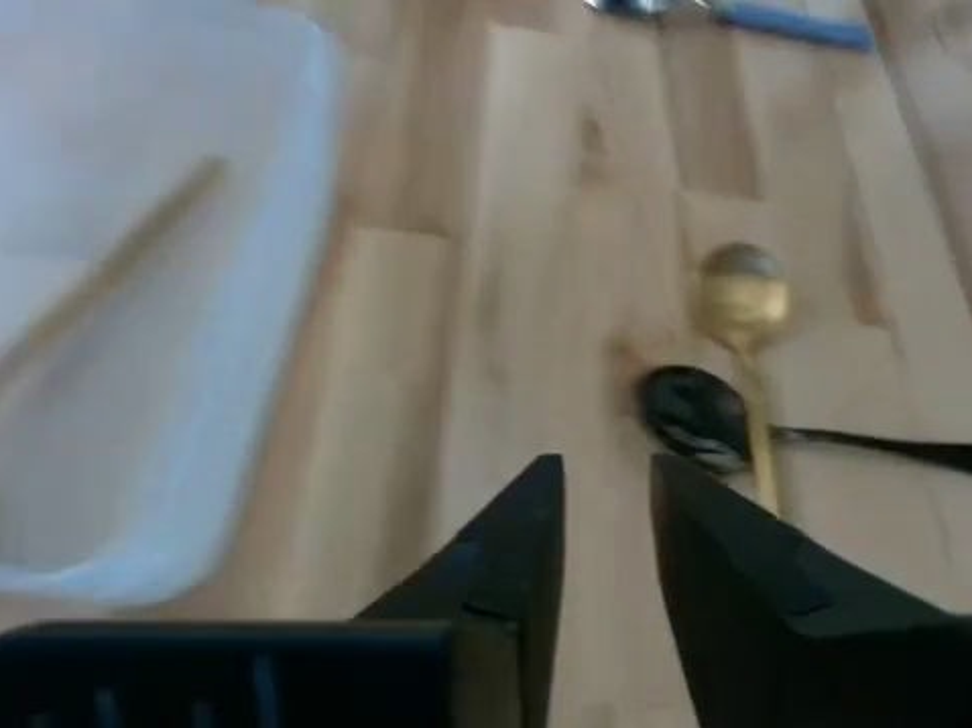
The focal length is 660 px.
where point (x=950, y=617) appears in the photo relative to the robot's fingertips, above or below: Below.
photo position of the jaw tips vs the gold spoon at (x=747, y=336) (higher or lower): Lower.
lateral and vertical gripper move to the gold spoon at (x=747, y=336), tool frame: Right 6.6 cm and down 2.0 cm.
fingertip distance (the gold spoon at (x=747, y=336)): 16.8 cm.
